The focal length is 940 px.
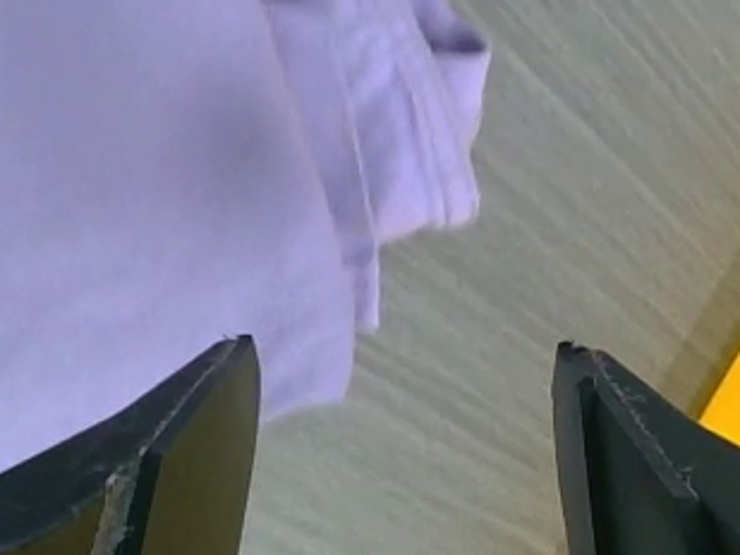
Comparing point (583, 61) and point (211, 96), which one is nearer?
point (211, 96)

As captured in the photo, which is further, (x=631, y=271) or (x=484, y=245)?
(x=631, y=271)

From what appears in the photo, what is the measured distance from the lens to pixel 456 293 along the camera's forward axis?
0.976 ft

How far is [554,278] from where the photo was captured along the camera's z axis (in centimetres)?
31.7

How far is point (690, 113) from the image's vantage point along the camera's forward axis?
1.100ft

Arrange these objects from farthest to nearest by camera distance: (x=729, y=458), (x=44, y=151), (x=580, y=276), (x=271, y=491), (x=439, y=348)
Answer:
(x=580, y=276) → (x=439, y=348) → (x=271, y=491) → (x=44, y=151) → (x=729, y=458)

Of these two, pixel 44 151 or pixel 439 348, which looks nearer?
pixel 44 151

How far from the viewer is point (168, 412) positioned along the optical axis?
0.113 m

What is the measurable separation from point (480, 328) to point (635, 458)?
0.667ft

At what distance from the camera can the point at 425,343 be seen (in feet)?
0.969

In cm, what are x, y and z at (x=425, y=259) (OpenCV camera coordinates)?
(1.7, -0.6, 28.9)

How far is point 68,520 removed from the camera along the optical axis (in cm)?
7.9

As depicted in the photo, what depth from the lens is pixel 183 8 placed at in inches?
8.47

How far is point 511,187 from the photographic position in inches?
11.82

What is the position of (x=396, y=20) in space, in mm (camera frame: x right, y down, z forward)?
(7, -66, 238)

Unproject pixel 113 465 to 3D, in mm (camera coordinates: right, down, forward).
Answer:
(-25, 19, 95)

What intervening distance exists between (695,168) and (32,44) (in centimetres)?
24.0

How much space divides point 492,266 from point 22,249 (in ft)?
0.493

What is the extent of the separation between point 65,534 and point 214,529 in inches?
1.85

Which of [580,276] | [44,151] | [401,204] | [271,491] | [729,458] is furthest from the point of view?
[580,276]

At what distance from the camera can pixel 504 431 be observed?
1.050 ft

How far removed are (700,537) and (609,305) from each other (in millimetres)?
261

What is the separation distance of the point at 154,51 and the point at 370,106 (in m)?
0.056
